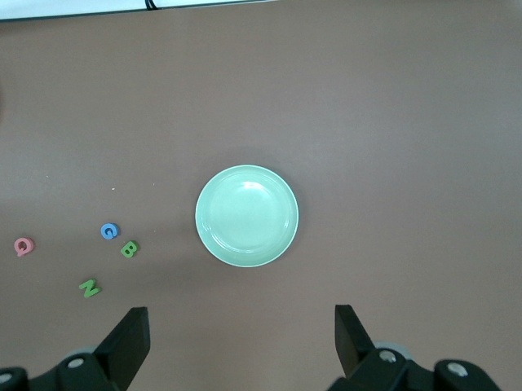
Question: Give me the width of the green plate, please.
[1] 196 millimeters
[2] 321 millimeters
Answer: 1

